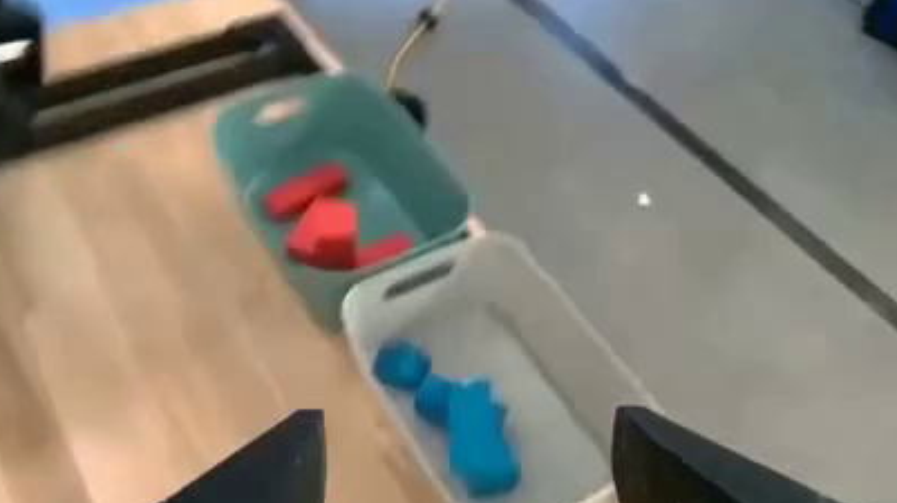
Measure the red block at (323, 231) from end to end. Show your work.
Actual size ≈ 5.0 cm
Opposite edges: (319, 266), (327, 199)
Size in the image = √((327 − 319)² + (266 − 199)²) = 67 px
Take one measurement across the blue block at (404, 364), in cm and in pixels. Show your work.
Actual size ≈ 3.9 cm
Opposite edges: (376, 357), (428, 370)
Size in the image = √((428 − 376)² + (370 − 357)²) = 54 px
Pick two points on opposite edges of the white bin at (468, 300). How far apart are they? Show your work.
Actual size ≈ 14.8 cm
Opposite edges: (408, 438), (589, 327)
Size in the image = √((589 − 408)² + (438 − 327)²) = 212 px
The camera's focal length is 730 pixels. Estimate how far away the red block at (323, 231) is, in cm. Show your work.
Distance from the camera = focal length × actual size / size in the image = 730 × 5.0 / 67 = 54.5 cm
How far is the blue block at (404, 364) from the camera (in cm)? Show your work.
Distance from the camera = focal length × actual size / size in the image = 730 × 3.9 / 54 = 52.7 cm
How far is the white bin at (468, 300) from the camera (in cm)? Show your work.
Distance from the camera = focal length × actual size / size in the image = 730 × 14.8 / 212 = 51.0 cm
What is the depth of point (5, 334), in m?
0.54
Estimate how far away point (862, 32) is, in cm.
247.9
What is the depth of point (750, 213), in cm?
190.6
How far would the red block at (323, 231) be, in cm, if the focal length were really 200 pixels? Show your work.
Distance from the camera = focal length × actual size / size in the image = 200 × 5.0 / 67 = 14.9 cm
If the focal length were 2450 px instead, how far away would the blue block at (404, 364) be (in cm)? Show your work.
Distance from the camera = focal length × actual size / size in the image = 2450 × 3.9 / 54 = 176.9 cm
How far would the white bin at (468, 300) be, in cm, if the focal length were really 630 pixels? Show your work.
Distance from the camera = focal length × actual size / size in the image = 630 × 14.8 / 212 = 44.0 cm
